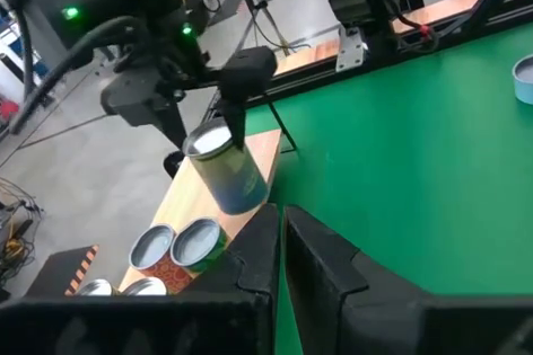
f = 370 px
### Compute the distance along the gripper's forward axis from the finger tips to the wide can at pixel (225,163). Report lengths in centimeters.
27.2 centimeters

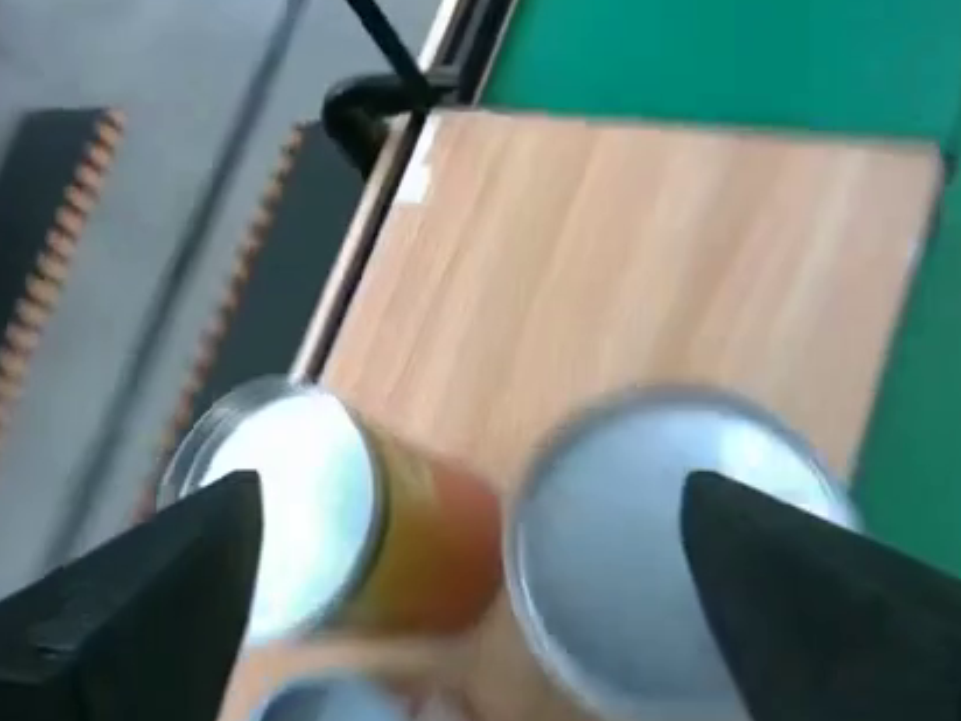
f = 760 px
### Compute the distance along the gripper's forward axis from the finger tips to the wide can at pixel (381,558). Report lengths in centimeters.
5.2 centimeters

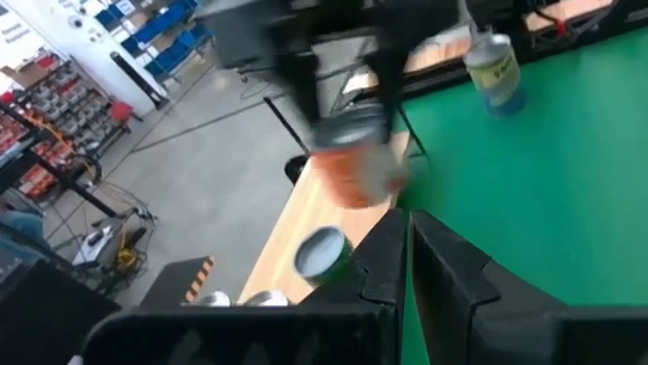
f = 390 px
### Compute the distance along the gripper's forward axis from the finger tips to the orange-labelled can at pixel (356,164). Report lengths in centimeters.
16.5 centimeters

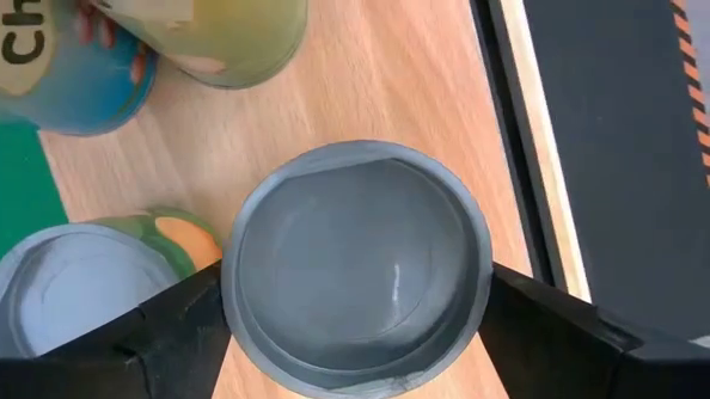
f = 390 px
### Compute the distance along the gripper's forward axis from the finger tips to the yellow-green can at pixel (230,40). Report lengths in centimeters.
3.0 centimeters

